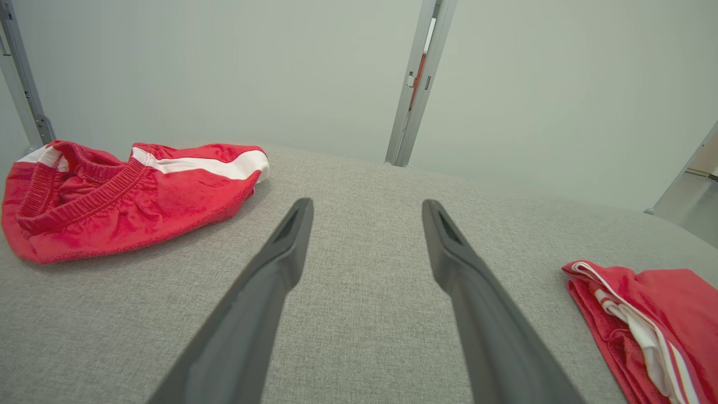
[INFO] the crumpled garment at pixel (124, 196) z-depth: 25.0 cm
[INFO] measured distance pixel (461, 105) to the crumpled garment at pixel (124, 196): 75.4 cm
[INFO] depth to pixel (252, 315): 6.3 cm
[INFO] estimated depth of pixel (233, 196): 27.4 cm
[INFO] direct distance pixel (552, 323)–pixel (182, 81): 88.1 cm
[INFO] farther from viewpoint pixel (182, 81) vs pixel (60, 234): pixel (182, 81)
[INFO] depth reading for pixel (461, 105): 75.3 cm
